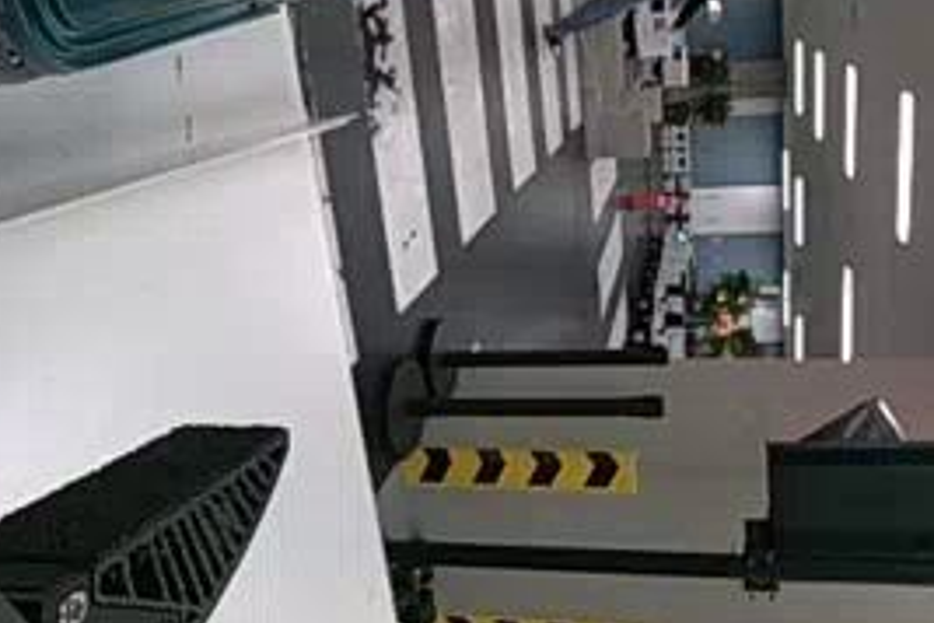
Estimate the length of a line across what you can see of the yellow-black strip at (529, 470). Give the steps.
Real size ≈ 77.9 cm
Opposite edges: (404, 470), (634, 470)
Apparent size = 634 - 404 = 230 px
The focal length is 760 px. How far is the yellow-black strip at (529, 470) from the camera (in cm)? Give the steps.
Depth = focal length · real size / apparent size = 760 · 77.9 / 230 = 257.4 cm
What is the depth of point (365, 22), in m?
2.401
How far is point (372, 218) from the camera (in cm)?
241.5
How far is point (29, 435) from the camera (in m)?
0.348
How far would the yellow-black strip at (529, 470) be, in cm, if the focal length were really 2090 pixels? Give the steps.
Depth = focal length · real size / apparent size = 2090 · 77.9 / 230 = 707.9 cm
